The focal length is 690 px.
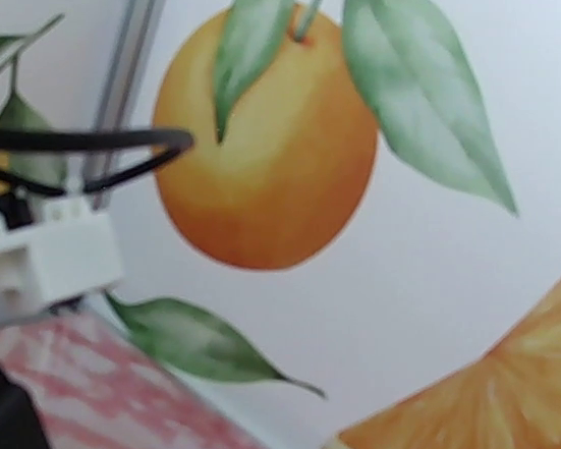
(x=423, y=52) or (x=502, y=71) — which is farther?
(x=423, y=52)

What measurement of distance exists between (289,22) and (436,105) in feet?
0.57

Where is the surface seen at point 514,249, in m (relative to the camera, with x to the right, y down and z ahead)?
(0.196, 0.016, 0.537)

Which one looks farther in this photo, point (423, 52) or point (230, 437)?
point (230, 437)

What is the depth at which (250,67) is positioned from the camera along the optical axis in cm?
68.1

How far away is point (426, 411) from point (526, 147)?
0.25 metres

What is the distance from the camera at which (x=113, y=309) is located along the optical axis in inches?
31.72

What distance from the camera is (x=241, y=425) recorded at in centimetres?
69.6

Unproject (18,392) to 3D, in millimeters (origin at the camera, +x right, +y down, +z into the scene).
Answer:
(-86, 55, 208)

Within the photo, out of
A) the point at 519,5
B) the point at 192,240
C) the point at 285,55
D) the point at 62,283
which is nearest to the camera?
the point at 62,283

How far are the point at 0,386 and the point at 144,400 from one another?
0.46 meters

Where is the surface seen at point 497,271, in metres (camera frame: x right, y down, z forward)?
(0.183, 0.034, 0.547)

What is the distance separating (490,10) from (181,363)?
494mm

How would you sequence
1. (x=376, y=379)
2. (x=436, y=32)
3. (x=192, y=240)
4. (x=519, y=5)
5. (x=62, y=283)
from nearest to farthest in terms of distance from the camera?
(x=62, y=283) → (x=519, y=5) → (x=436, y=32) → (x=376, y=379) → (x=192, y=240)

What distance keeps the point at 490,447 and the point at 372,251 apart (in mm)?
205

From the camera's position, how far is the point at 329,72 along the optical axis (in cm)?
63.0

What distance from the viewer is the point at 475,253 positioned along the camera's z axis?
55.6cm

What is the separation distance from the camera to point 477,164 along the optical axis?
1.819 feet

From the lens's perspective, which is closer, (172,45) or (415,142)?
(415,142)

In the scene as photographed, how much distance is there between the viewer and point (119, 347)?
0.72m

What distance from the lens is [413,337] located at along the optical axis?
23.22 inches

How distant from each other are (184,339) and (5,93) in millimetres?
332

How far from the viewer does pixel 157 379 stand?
689mm
